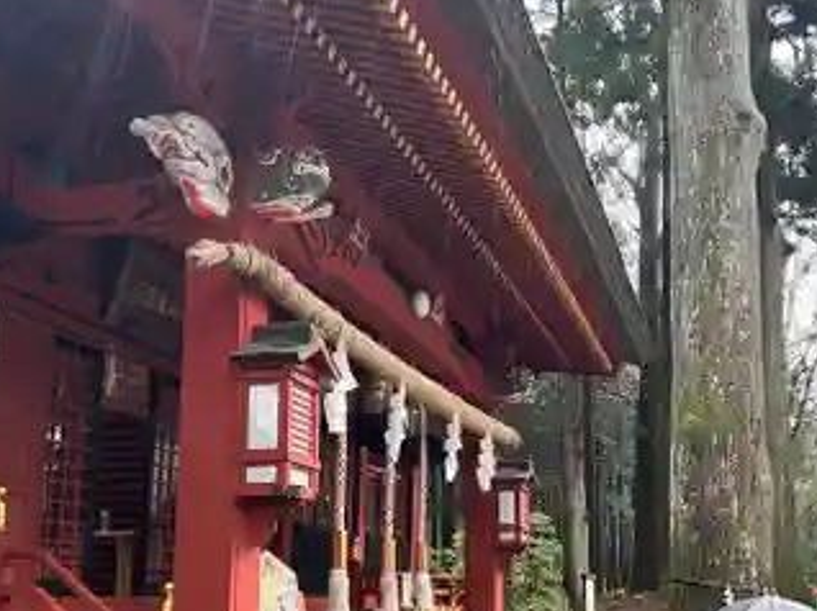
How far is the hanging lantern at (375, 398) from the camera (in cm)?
669.9
